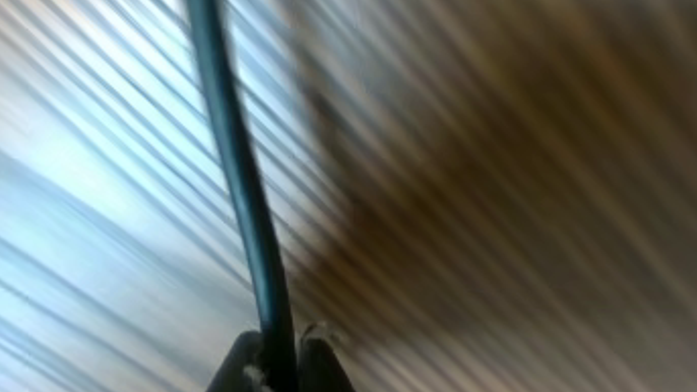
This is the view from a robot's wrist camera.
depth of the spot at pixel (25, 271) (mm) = 108
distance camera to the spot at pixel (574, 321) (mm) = 91
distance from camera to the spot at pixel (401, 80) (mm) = 76
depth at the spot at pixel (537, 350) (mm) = 95
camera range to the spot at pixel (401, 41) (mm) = 73
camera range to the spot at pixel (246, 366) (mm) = 82
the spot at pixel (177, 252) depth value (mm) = 98
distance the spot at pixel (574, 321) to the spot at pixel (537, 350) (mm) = 7
